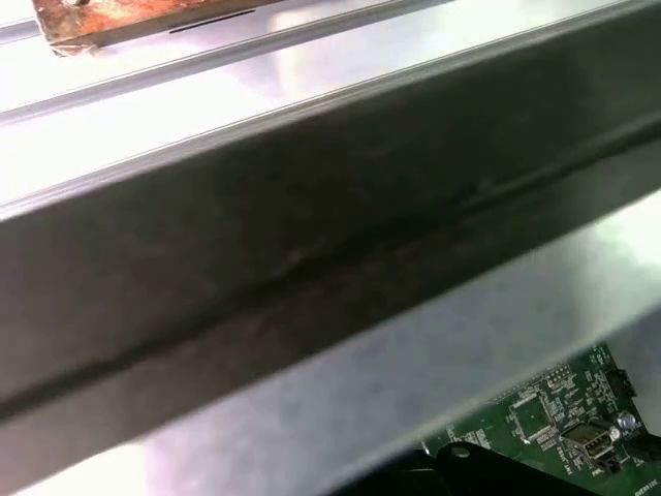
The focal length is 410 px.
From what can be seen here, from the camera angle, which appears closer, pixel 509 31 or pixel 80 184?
pixel 80 184

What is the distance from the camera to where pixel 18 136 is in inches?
7.10

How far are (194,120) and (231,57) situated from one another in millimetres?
39

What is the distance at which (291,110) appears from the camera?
0.20 metres

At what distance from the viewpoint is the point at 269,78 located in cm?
20.6

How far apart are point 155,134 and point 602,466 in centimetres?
25.3

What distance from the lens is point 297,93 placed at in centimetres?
20.7

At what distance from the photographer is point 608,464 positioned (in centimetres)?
17.8

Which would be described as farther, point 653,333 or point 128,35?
point 653,333

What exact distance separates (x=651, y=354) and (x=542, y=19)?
0.652 feet

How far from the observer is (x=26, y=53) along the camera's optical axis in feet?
0.61

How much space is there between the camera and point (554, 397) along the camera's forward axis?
18.3 centimetres

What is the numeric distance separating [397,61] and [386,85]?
16mm

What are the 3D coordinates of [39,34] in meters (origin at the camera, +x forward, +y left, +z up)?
(0.188, 0.134, 0.101)

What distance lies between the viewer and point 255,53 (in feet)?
0.68

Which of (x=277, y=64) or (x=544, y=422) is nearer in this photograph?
(x=544, y=422)

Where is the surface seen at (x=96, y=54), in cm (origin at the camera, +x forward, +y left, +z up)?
(19.1, 10.9, 9.3)
